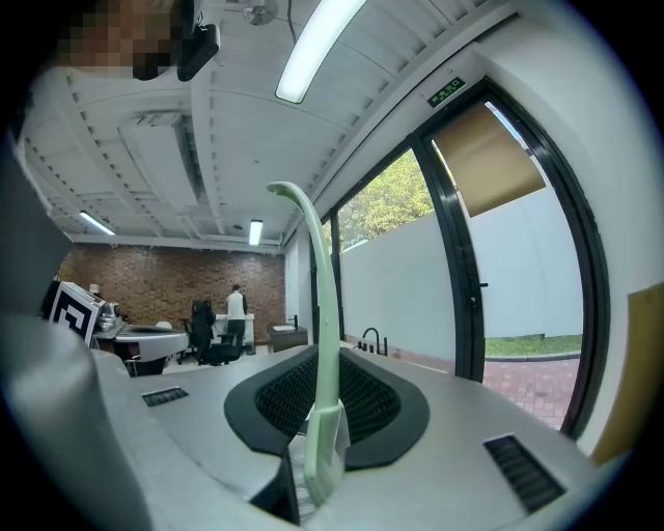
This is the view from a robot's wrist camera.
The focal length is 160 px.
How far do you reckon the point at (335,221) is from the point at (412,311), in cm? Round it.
Roughly 218 centimeters in a straight line.

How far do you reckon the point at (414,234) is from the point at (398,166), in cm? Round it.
Roughly 94 centimeters in a straight line.

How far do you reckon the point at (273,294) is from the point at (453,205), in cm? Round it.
Roughly 506 centimeters in a straight line.

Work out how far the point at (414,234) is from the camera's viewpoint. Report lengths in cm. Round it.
152 centimeters or so.

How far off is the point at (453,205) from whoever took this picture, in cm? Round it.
Somewhere near 113 centimeters.

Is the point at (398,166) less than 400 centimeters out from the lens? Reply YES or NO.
YES

